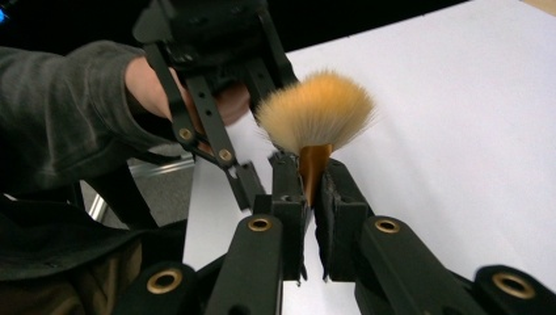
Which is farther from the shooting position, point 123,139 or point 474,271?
point 123,139

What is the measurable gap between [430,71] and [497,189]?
0.19m

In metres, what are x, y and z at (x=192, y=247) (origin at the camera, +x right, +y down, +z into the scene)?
(-0.086, 0.090, 0.285)

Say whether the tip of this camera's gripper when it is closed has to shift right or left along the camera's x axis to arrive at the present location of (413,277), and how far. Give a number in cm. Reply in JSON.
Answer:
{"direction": "right", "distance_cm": 1.7}

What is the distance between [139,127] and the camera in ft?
0.82

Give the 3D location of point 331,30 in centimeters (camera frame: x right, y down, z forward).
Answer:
(11.7, -27.8, 62.5)

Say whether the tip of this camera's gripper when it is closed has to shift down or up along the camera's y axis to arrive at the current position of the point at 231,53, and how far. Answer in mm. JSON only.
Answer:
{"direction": "up", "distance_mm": 63}

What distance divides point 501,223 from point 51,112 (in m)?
0.40

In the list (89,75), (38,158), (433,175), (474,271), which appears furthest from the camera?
(38,158)

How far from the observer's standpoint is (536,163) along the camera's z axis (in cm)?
25.0

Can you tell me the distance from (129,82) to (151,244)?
279 mm

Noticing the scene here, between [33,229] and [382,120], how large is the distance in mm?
423

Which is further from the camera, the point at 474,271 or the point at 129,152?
the point at 129,152

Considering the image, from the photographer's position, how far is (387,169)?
0.939ft

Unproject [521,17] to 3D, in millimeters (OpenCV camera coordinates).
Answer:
(338, -194, 394)

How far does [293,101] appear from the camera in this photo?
0.09 m

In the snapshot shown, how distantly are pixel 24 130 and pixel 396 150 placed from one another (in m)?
0.38

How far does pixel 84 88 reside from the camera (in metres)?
0.25

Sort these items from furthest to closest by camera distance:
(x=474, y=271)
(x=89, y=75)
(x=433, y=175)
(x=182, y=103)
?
(x=433, y=175) > (x=89, y=75) > (x=474, y=271) > (x=182, y=103)

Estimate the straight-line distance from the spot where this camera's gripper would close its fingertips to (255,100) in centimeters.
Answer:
7.3

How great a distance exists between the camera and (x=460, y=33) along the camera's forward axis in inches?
16.04

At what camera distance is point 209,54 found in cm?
15.0

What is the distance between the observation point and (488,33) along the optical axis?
391mm

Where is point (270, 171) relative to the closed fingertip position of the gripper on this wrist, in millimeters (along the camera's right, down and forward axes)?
(-17, 9, 212)

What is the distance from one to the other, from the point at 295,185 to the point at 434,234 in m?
0.20

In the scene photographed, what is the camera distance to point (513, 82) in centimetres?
32.2

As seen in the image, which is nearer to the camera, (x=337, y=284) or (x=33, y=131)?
(x=337, y=284)
